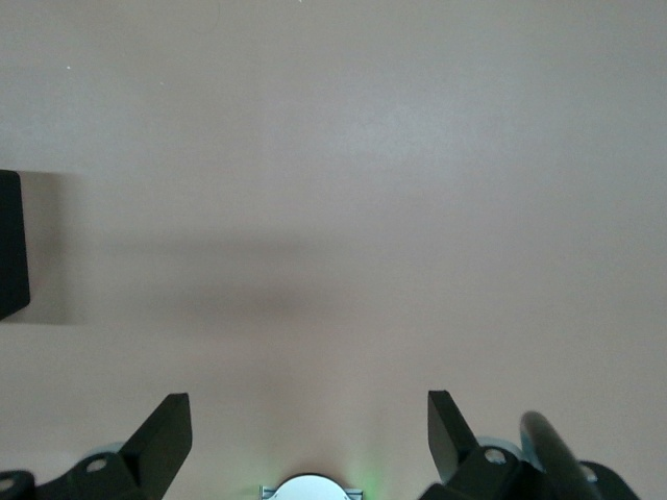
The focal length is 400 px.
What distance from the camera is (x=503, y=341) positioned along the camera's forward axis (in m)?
0.69

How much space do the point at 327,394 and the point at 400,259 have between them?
0.880 ft

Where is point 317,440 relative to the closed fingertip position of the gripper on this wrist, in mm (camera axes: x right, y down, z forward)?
(-23, 278, 556)

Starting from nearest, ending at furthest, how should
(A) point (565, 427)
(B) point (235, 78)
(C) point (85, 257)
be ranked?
(B) point (235, 78), (C) point (85, 257), (A) point (565, 427)

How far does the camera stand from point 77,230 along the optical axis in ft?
2.14

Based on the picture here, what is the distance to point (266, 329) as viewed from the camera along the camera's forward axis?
682 mm

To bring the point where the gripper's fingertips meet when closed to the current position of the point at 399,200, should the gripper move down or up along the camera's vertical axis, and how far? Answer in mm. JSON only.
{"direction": "up", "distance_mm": 141}

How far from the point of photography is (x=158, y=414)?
0.431 ft

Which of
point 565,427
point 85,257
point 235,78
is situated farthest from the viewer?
point 565,427

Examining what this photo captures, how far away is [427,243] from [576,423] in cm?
42.9

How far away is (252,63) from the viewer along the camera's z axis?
606 millimetres

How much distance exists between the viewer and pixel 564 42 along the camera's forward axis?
23.60 inches

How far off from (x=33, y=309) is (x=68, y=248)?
12.8cm

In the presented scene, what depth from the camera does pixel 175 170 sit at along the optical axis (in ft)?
2.08

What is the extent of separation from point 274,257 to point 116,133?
31.3cm

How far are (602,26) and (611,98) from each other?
105 millimetres

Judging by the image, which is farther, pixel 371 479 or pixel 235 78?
pixel 371 479

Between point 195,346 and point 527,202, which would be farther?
point 195,346

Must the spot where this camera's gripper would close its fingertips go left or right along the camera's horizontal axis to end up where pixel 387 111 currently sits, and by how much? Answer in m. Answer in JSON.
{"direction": "right", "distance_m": 0.089}

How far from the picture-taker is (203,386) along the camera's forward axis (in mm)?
701

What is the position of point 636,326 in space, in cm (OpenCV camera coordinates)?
(51.0, 12.8, 67.9)

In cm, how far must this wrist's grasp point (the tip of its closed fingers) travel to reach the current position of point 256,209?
51.2

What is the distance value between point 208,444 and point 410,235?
51.5 centimetres

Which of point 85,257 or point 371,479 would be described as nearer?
point 85,257

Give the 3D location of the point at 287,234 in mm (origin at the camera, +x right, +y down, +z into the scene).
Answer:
(-79, -27, 653)

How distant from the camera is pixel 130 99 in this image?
2.021ft

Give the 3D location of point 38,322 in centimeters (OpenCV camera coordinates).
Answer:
(-50.9, 12.1, 68.1)
